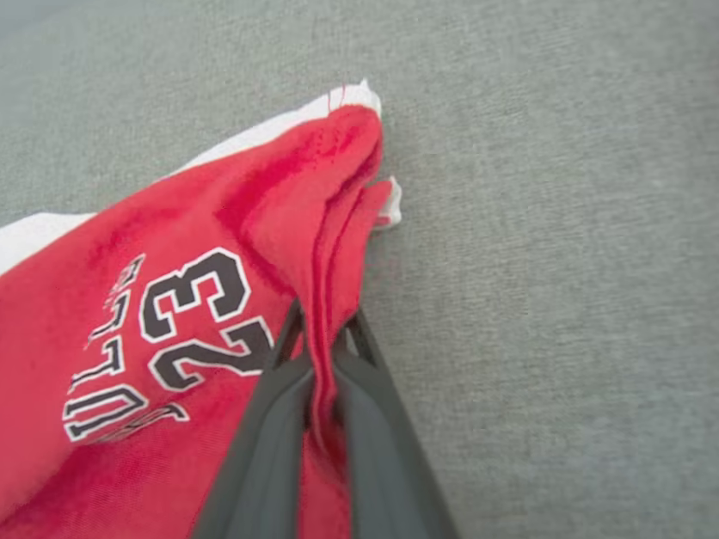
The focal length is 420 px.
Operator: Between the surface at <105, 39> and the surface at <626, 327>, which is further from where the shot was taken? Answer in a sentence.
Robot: Of the surface at <626, 327> and the surface at <105, 39>, the one farther from the camera is the surface at <105, 39>.
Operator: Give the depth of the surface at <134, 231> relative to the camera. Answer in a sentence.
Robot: The surface at <134, 231> lies at roughly 5.6 inches from the camera.
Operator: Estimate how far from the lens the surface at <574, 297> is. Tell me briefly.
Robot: The surface at <574, 297> sits 5.4 inches from the camera.
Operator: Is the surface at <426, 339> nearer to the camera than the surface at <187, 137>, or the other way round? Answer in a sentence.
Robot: In the comparison between the surface at <187, 137> and the surface at <426, 339>, the closer to the camera is the surface at <426, 339>.
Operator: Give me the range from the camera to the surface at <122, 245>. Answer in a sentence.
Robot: From the viewpoint of this photo, the surface at <122, 245> is 5.6 inches away.
